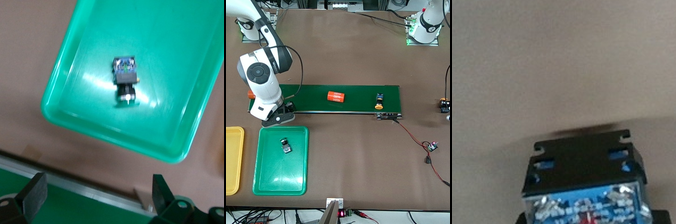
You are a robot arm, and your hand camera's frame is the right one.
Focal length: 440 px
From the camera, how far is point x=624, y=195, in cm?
12.3 cm
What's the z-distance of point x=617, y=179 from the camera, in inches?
4.9 in
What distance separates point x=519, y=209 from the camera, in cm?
17.1 cm
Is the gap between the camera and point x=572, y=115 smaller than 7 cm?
No
